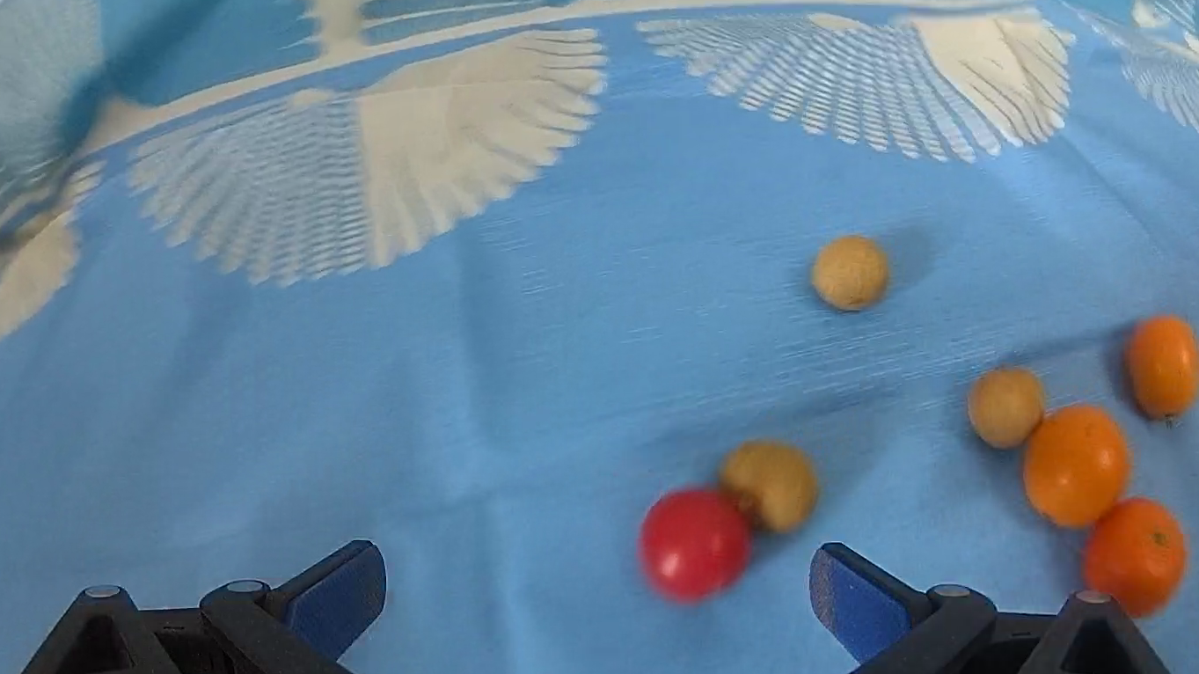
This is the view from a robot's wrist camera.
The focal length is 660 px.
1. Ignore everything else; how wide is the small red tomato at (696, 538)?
roughly 3.0 centimetres
